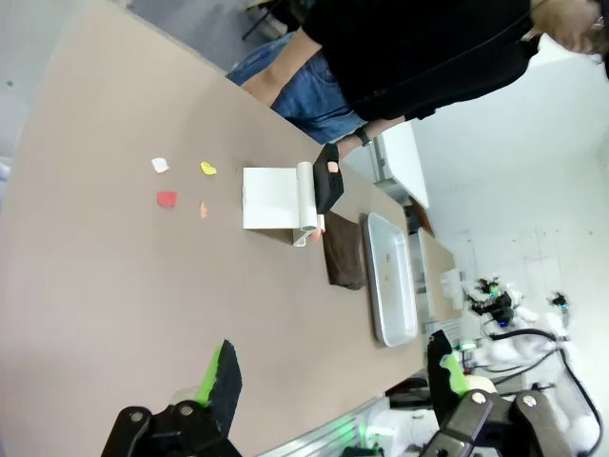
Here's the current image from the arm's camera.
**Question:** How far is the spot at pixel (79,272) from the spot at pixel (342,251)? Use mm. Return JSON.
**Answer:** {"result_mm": 537}

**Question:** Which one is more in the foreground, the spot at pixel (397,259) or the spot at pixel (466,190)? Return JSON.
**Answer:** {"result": "spot at pixel (397,259)"}

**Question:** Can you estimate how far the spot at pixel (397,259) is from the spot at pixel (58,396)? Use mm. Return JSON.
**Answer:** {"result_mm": 999}

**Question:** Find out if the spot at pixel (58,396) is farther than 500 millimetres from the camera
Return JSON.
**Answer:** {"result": false}

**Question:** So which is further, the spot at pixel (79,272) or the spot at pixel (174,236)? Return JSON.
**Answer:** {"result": "spot at pixel (174,236)"}

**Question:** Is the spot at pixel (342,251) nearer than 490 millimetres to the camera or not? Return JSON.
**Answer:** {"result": false}

